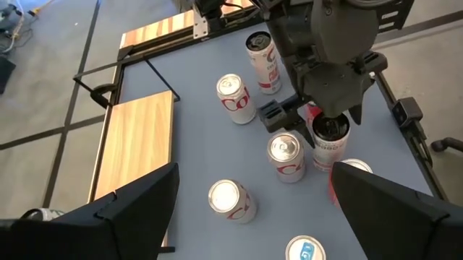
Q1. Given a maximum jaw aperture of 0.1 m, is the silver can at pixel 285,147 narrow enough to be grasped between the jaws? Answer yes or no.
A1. yes

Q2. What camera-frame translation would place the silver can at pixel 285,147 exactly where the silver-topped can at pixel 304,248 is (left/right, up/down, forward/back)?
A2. right 0.005 m, down 0.128 m, back 0.096 m

